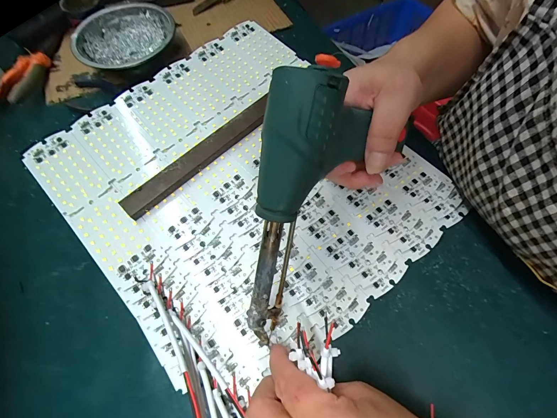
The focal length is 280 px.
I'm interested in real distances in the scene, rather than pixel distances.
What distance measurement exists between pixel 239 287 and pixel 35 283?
19.5cm

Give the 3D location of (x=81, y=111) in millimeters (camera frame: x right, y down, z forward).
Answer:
(-249, -123, 355)

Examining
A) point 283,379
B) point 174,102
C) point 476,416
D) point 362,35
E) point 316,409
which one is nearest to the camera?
point 316,409

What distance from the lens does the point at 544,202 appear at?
0.173m

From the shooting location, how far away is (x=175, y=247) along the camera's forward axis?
24.3 centimetres

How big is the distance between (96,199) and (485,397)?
1.162 ft

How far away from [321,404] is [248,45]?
0.361 metres

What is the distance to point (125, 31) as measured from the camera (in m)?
0.389

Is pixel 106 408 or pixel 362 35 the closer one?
pixel 106 408

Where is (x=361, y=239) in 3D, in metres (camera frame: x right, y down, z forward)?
(0.076, 0.028, 0.256)

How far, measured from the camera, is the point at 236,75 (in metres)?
0.319

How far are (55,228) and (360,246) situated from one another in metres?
0.301

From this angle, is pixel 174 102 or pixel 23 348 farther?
pixel 174 102

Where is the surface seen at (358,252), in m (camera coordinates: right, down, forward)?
(0.072, 0.039, 0.252)

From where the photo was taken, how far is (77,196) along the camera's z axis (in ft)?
0.846

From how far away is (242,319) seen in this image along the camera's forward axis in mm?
230

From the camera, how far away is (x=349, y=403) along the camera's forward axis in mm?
151

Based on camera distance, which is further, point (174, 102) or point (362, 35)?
point (362, 35)

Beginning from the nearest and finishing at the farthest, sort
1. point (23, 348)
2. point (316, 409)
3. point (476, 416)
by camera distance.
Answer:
point (316, 409), point (476, 416), point (23, 348)

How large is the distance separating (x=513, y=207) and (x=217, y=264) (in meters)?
0.228

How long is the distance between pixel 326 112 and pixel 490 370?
0.753 ft

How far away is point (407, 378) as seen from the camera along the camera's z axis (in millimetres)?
216

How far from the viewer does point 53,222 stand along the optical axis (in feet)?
0.942
